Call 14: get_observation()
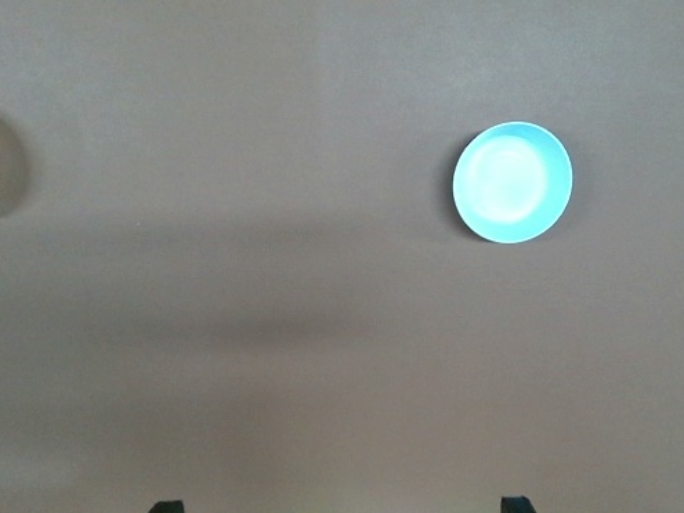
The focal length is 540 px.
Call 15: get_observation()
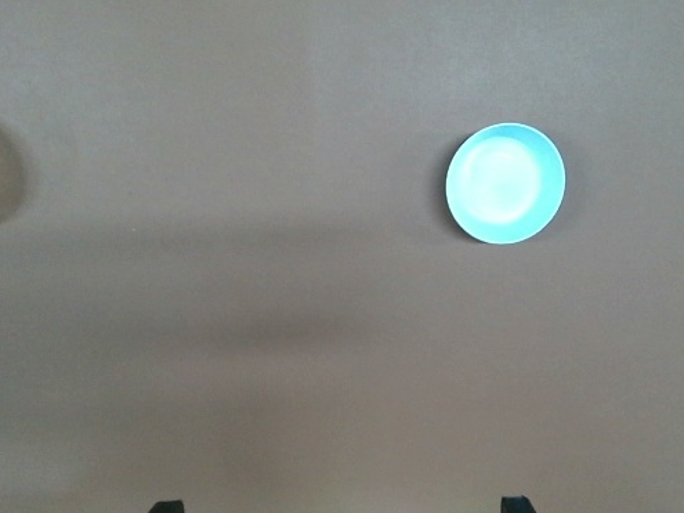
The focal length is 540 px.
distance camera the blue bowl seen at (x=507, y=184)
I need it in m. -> Roughly 0.576 m
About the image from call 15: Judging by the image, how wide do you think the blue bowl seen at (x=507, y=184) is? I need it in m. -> Roughly 0.121 m
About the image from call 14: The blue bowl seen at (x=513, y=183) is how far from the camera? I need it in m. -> Roughly 0.575 m
